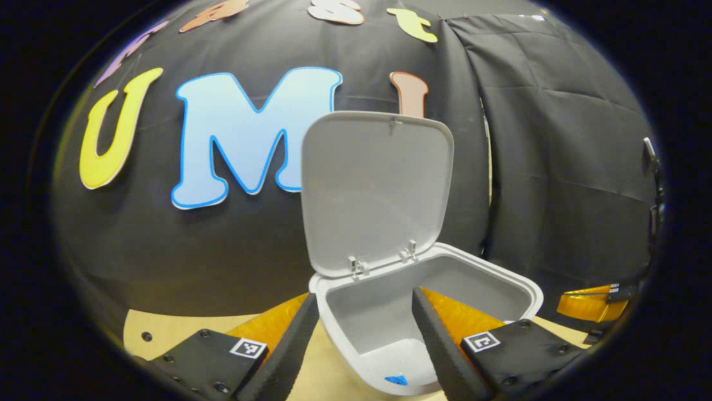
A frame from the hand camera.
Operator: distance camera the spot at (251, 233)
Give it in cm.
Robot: Estimated at 39.6 centimeters.
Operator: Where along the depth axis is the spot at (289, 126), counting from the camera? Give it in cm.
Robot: 39.6 centimeters, roughly.
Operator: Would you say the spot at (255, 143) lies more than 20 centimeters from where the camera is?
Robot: Yes
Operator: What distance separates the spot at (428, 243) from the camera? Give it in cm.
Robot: It's about 29.1 centimeters away.
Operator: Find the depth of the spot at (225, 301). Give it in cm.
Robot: The spot at (225, 301) sits about 38.2 centimeters away.
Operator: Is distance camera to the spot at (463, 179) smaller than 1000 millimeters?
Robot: Yes
